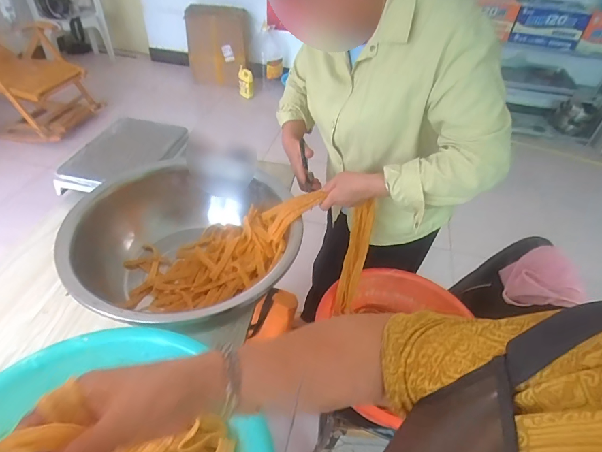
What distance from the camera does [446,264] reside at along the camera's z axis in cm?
211.5

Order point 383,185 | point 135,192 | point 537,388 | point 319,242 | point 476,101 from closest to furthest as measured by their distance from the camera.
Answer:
point 537,388 < point 476,101 < point 383,185 < point 135,192 < point 319,242

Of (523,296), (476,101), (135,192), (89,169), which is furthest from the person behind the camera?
(89,169)

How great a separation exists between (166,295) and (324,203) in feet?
1.290

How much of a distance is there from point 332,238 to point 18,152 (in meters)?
1.907

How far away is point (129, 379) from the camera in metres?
0.288

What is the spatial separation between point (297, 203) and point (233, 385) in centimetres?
51.6

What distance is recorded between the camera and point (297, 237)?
2.460ft

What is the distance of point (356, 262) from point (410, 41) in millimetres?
494

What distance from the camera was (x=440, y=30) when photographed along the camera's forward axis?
617mm

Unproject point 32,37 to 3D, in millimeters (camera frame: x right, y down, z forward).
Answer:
(-1602, -1123, 2268)

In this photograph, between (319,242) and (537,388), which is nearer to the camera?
(537,388)

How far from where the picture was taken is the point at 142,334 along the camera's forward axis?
575mm

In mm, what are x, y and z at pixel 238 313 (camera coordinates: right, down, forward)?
(-111, 154, 670)

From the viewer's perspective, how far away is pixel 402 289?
1.102 meters

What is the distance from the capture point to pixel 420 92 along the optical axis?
69.1 cm

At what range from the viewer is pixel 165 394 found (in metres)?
0.293

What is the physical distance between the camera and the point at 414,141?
753mm

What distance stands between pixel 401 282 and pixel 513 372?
845mm

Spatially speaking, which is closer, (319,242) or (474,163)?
(474,163)

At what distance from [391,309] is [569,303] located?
0.463 m

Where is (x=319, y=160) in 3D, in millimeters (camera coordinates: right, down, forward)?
(53, -184, 1073)

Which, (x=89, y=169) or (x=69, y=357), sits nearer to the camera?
(x=69, y=357)
